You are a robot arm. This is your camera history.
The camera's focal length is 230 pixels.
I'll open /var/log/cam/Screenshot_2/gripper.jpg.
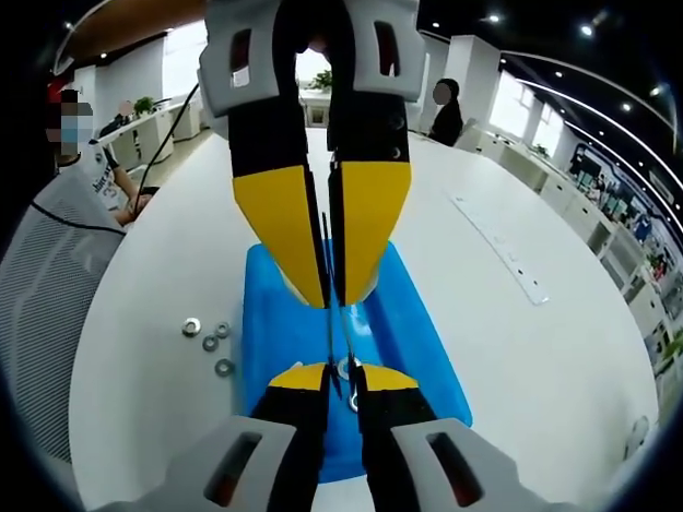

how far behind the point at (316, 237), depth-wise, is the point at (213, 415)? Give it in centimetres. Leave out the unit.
4.9

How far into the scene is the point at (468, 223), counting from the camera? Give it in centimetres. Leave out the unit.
35.3

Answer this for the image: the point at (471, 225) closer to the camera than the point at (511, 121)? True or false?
True

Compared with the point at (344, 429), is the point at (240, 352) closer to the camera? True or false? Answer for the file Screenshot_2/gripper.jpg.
False

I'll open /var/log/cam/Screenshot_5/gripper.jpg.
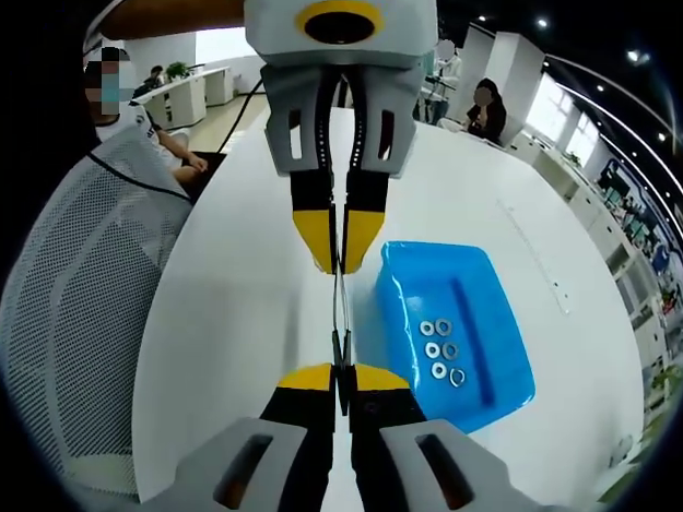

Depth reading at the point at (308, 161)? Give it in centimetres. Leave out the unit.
11.4

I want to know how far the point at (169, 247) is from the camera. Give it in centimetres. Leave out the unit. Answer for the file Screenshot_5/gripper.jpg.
23.9

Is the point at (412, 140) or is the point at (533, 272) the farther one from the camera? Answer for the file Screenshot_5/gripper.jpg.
point at (533, 272)

